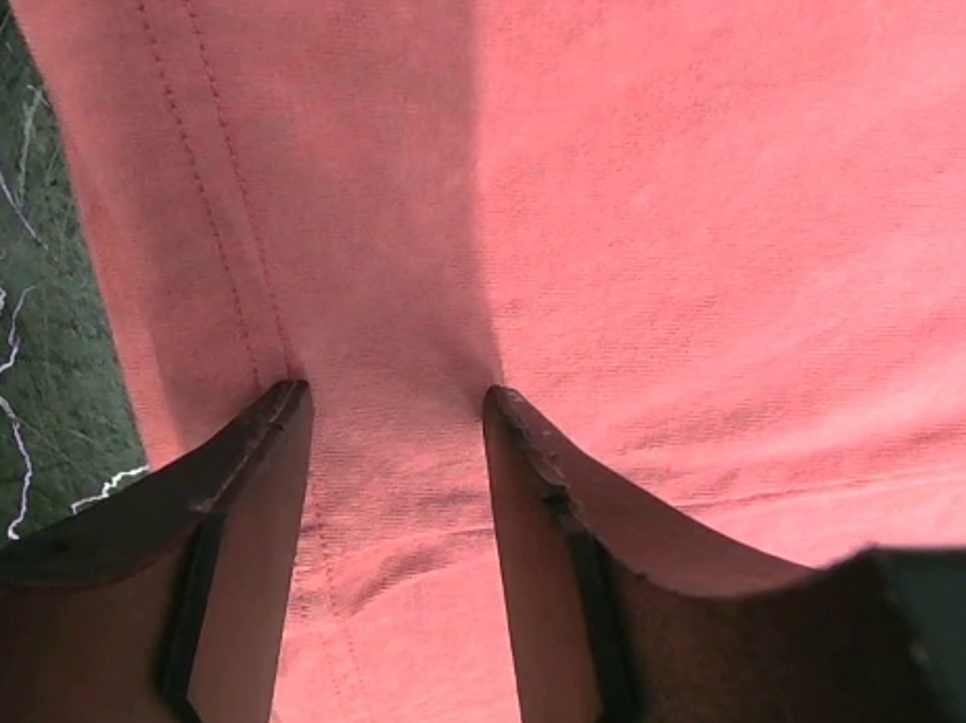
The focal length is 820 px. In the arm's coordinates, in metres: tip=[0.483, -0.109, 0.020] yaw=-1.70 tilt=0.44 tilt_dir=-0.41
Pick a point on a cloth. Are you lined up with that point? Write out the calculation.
Cloth: at (638, 109)
Spot straight below the gripper: (389, 390)
Gap right in the picture ≈ 0.041 m
Gap up in the picture ≈ 0.053 m
Picture right, in the arm's axes = (cos(yaw), sin(yaw)) = (cos(-1.70), sin(-1.70)) = (-0.129, -0.992)
Picture up, in the arm's axes = (-sin(yaw), cos(yaw)) = (0.992, -0.129)
Move = gap right * picture right + gap up * picture up = 0.041 * (-0.129, -0.992) + 0.053 * (0.992, -0.129) = (0.047, -0.048) m
Target = tip + move = (0.483, -0.109) + (0.047, -0.048) = (0.530, -0.157) m
Distance to move = sqrt(0.047^2 + (-0.048)^2) = 0.067 m
Lined up (within 0.02 m)? 0.067 >= 0.02, so no
